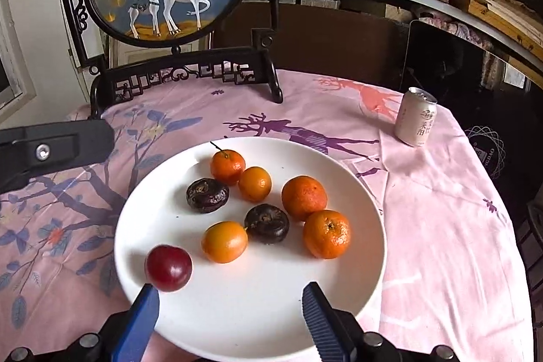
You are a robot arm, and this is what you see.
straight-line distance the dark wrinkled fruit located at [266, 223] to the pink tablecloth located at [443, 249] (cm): 21
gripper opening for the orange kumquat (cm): 4
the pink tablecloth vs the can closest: pink tablecloth
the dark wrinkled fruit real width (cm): 4
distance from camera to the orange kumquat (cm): 22
